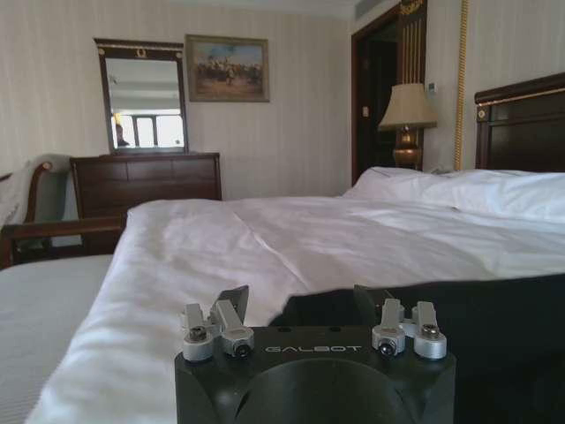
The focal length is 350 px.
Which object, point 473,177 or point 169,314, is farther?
point 473,177

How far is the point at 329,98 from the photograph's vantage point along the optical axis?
3806mm

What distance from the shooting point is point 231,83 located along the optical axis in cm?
344.4

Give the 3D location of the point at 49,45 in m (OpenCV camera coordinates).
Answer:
(-1.982, -1.453, 2.919)

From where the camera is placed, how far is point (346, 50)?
3.787m

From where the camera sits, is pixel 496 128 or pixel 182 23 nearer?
pixel 496 128

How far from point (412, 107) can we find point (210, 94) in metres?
1.908

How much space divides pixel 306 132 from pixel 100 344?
3.590 meters

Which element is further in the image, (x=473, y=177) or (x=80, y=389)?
(x=473, y=177)

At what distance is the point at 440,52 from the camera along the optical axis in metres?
2.597

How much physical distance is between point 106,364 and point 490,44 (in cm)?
270.4

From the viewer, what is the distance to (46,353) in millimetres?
683

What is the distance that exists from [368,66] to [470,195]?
3.039 meters

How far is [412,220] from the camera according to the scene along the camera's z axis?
0.941 metres

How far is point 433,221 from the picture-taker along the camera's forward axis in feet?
3.037

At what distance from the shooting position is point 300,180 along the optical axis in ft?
12.581

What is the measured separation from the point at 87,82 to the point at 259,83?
5.132 feet

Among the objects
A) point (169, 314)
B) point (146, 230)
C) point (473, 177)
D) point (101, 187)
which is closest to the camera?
point (169, 314)

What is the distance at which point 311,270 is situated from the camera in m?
0.570

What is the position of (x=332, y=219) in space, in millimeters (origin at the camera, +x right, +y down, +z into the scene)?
(141, 7, 1028)

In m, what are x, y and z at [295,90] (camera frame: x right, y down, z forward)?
(0.115, -1.337, 3.672)

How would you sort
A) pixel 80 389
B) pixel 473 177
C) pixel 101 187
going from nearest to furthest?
pixel 80 389
pixel 473 177
pixel 101 187

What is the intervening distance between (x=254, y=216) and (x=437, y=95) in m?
2.218
